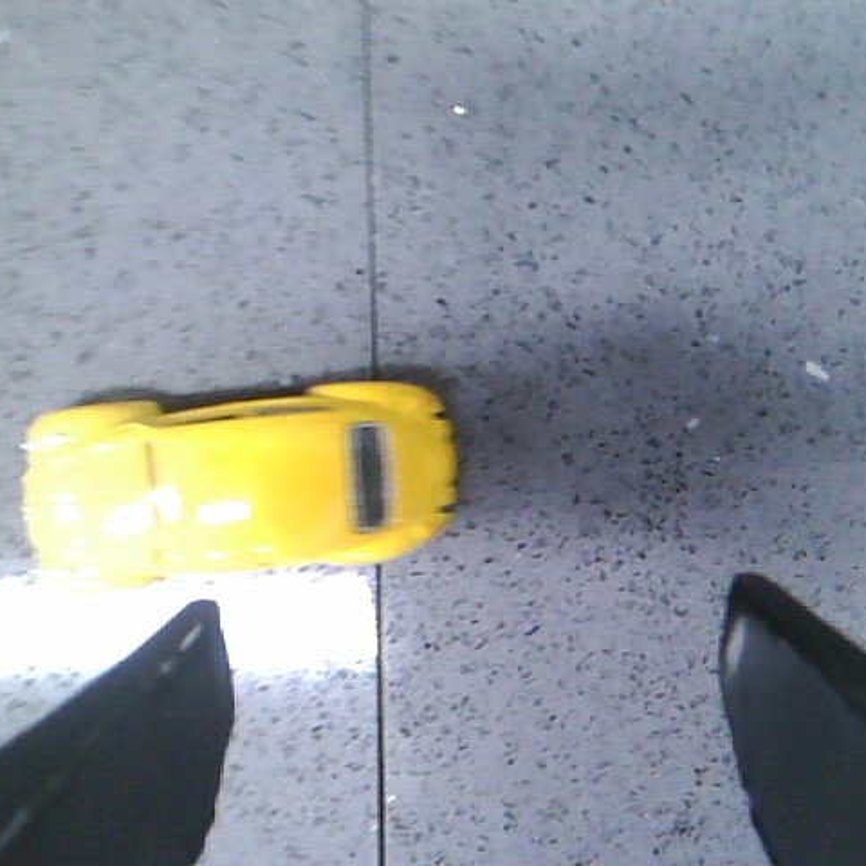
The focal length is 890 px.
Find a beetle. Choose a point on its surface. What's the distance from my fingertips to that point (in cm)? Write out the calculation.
Where the fingertips would meet: pixel (491, 656), depth ≈ 11.7 cm
Beetle: pixel (240, 477), depth ≈ 20.2 cm
Forward = object depth − fingertip depth = 20.2 − 11.7 = 8.5 cm
Right of the fingertips ≈ -5.5 cm
Down from the fingertips ≈ -1.7 cm
Straight-line distance = √(forward² + right² + down²) = √(8.5² + (-5.5)² + (-1.7)²) = 10.3 cm
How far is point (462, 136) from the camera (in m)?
0.238
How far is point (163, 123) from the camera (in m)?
0.232
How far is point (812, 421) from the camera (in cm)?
24.6
